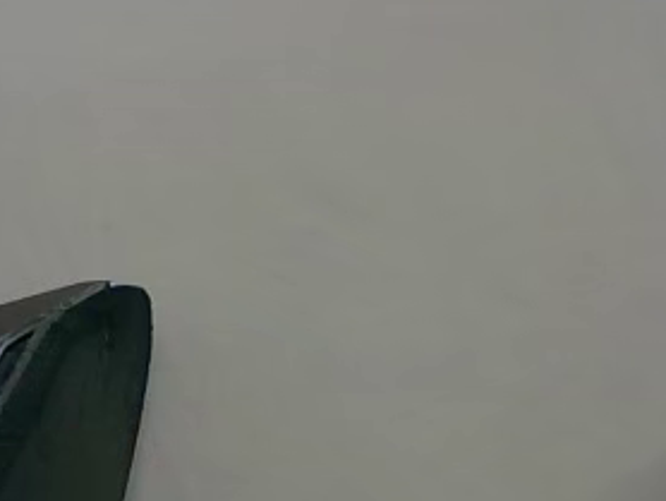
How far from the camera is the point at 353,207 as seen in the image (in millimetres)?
121

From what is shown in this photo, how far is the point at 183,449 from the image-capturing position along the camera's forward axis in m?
0.10

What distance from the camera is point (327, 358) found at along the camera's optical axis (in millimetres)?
108

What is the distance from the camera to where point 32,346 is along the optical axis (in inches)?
2.86

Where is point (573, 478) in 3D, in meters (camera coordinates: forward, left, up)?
(0.100, -0.026, -0.025)

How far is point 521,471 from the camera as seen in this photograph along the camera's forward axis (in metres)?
0.10

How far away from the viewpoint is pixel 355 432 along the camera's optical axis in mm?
103

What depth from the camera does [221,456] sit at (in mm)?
99

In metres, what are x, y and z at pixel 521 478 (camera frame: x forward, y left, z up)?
(0.100, -0.020, -0.025)

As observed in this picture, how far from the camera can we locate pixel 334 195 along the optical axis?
122 mm

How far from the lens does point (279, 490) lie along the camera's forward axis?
0.321ft
